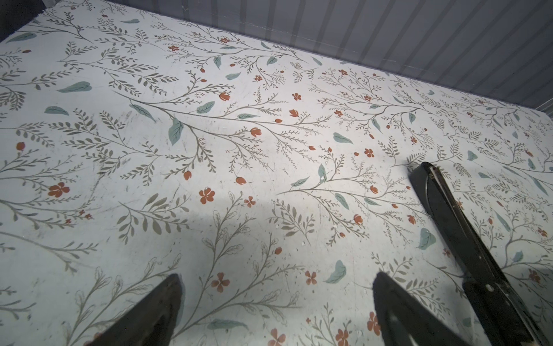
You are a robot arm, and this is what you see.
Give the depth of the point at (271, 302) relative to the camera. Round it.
That's 17 cm.
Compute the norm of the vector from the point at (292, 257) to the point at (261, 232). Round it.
Estimated: 4 cm.
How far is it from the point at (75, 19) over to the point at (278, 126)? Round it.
About 35 cm apart.
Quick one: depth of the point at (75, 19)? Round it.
Maybe 30 cm.
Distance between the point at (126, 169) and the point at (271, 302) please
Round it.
Straight line: 19 cm.
